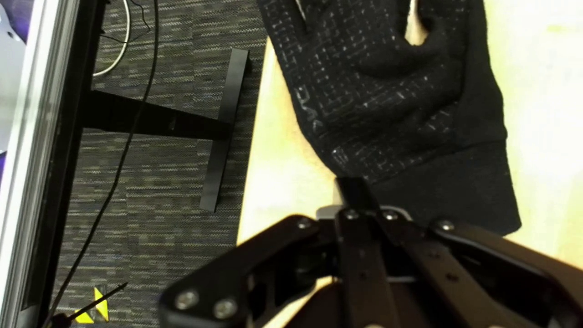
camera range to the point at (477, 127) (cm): 16.9
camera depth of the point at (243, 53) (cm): 113.4
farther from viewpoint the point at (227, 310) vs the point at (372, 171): point at (372, 171)
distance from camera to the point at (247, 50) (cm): 113.2
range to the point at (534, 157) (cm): 18.6
